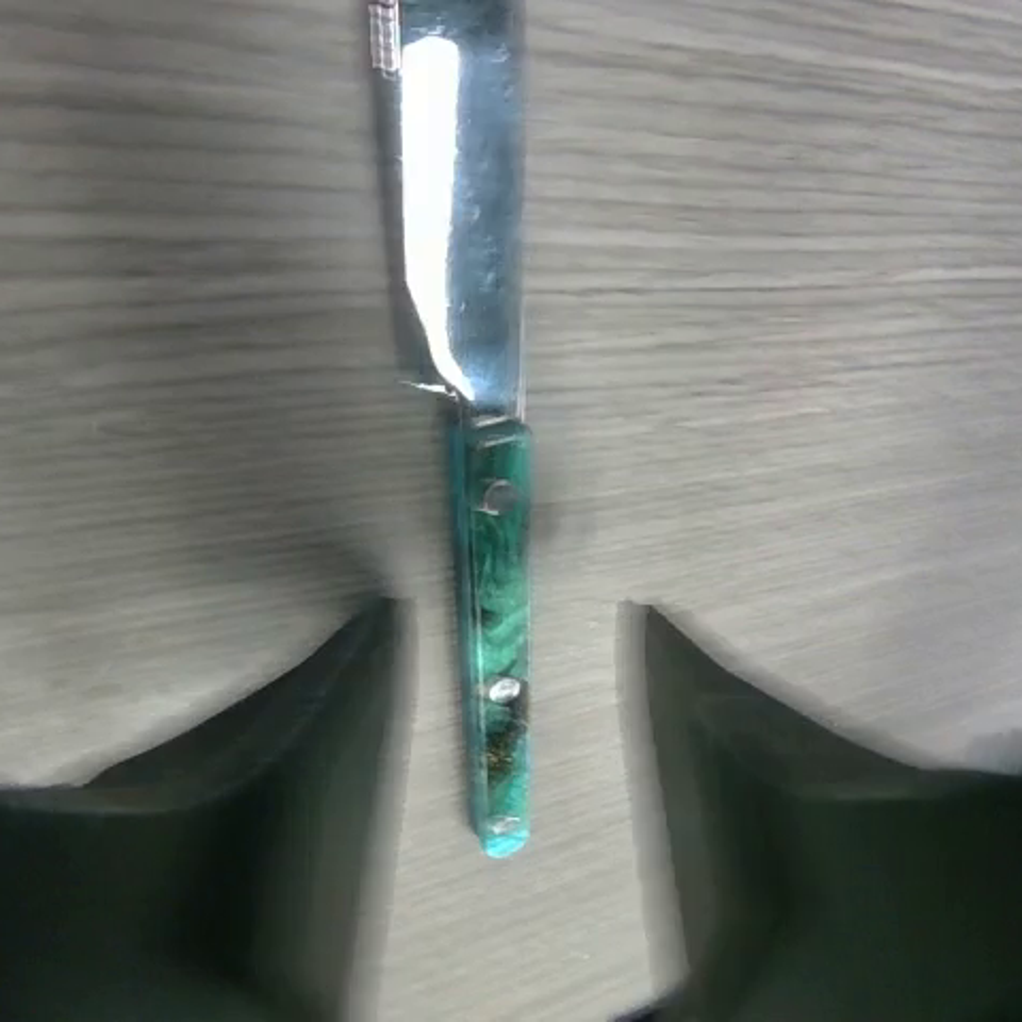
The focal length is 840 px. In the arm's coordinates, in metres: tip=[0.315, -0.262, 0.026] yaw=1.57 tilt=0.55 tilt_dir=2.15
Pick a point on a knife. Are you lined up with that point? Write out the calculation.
Knife: pixel (448, 54)
Spot straight below the gripper: (502, 604)
Offset right in the image: about -0.004 m
Offset up in the image: about 0.088 m
Image right, in the arm's axes = (cos(yaw), sin(yaw)) = (cos(1.57), sin(1.57)) = (0.001, 1.000)
Image up, in the arm's axes = (-sin(yaw), cos(yaw)) = (-1.000, 0.001)
Move = offset right * image right + offset up * image up = -0.004 * (0.001, 1.000) + 0.088 * (-1.000, 0.001) = (-0.088, -0.004) m
New position = tip + move = (0.315, -0.262) + (-0.088, -0.004) = (0.227, -0.266) m
Distance to move = sqrt((-0.088)^2 + (-0.004)^2) = 0.088 m
Lined up (within 0.02 m)? 0.088 >= 0.02, so no
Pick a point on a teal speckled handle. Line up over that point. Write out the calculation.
Teal speckled handle: pixel (490, 452)
Spot straight below the gripper: (502, 604)
Offset right in the image: about -0.002 m
Offset up in the image: about 0.032 m
Image right, in the arm's axes = (cos(yaw), sin(yaw)) = (cos(1.57), sin(1.57)) = (0.001, 1.000)
Image up, in the arm's axes = (-sin(yaw), cos(yaw)) = (-1.000, 0.001)
Move = offset right * image right + offset up * image up = -0.002 * (0.001, 1.000) + 0.032 * (-1.000, 0.001) = (-0.032, -0.002) m
New position = tip + move = (0.315, -0.262) + (-0.032, -0.002) = (0.283, -0.264) m
Distance to move = sqrt((-0.032)^2 + (-0.002)^2) = 0.032 m
Lined up before moving (within 0.02 m)? 0.032 >= 0.02, so no
